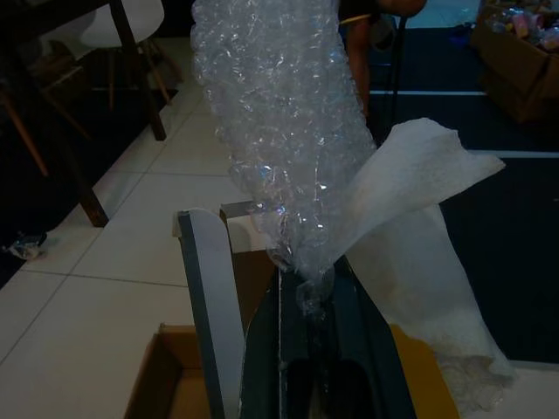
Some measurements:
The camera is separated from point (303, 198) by 8.6 cm.
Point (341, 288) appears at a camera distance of 7.4 cm.
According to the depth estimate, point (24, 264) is 113.4 cm from the camera.
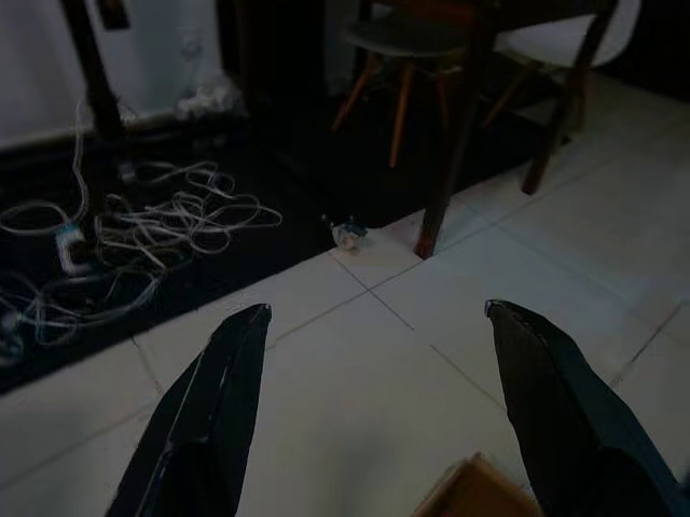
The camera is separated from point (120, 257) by 112.8 cm.
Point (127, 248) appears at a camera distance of 115.4 cm.
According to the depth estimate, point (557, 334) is 9.1 cm from the camera.
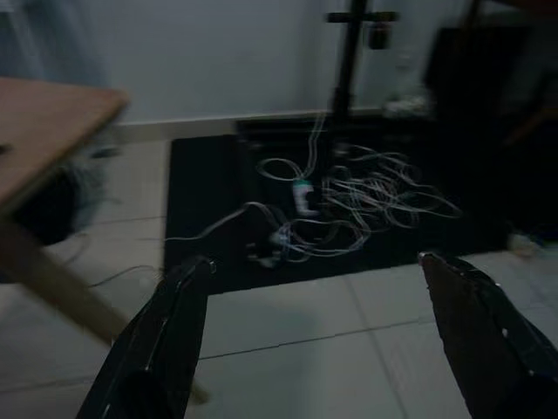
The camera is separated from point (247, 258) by 107.7 cm.
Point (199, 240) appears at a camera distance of 113.6 cm.
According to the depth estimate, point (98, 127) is 34.2 cm from the camera.
